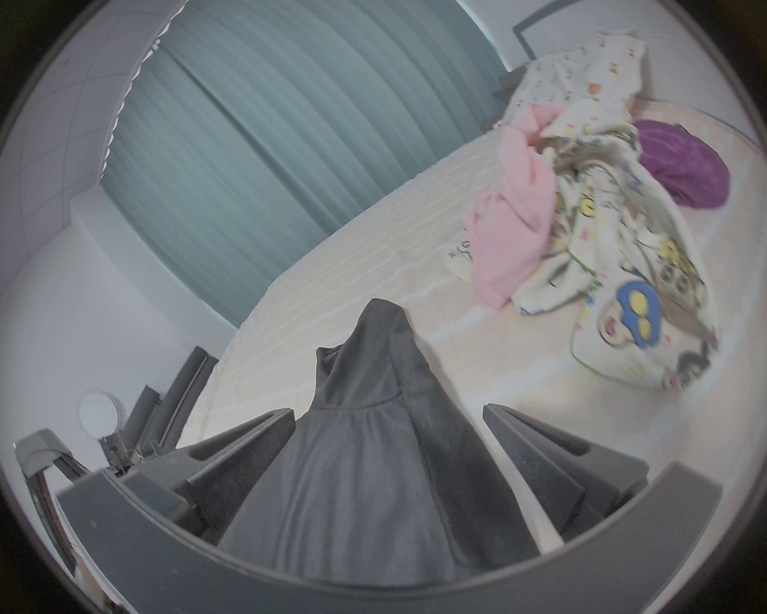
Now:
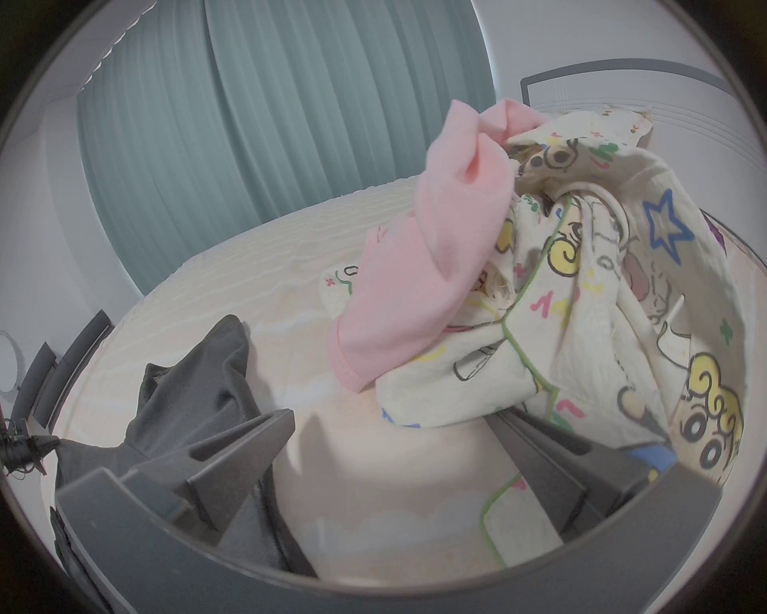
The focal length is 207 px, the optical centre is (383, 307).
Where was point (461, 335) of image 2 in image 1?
[549, 259]
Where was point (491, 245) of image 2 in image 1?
[553, 210]
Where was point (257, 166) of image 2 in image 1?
[306, 187]
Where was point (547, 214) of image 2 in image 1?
[577, 180]
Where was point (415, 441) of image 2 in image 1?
[540, 323]
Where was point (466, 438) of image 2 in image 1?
[566, 314]
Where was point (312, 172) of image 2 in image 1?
[357, 177]
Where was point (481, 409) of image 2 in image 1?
[571, 293]
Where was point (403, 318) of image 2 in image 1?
[520, 256]
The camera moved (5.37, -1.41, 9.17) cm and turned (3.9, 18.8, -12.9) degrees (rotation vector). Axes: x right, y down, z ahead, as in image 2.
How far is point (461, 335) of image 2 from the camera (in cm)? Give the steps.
In image 1: (549, 259)
Lens distortion: too large to triangulate
Depth ≈ 8.3 cm
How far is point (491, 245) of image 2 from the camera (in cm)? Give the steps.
In image 1: (553, 210)
Lens distortion: too large to triangulate
Depth ≈ 6.7 cm
